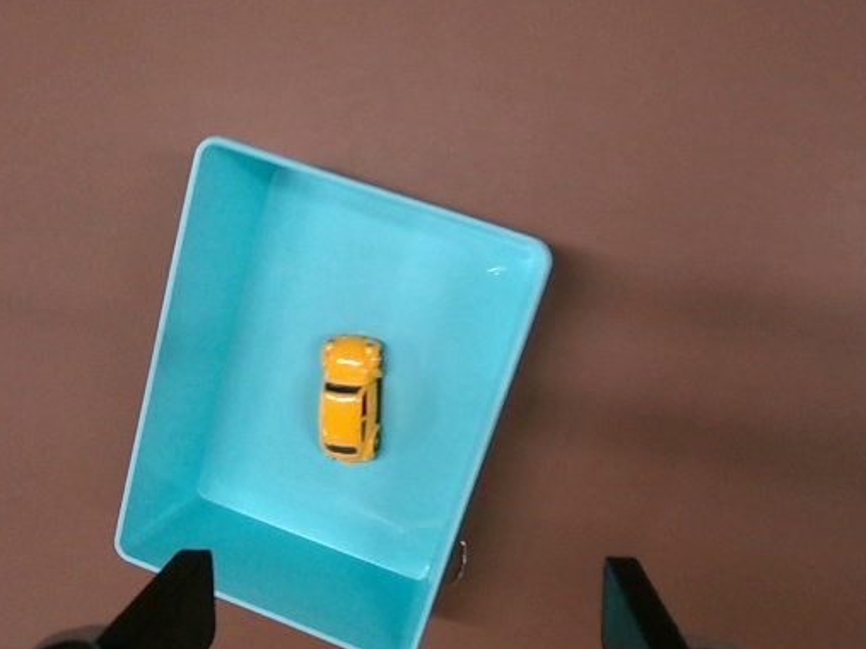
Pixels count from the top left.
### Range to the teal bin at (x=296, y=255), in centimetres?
53.1 centimetres, roughly.

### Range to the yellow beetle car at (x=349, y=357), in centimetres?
51.0 centimetres, roughly.

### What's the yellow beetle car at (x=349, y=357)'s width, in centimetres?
4.6 centimetres wide.

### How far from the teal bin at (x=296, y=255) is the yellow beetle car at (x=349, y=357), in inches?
Looks like 3.8 inches.

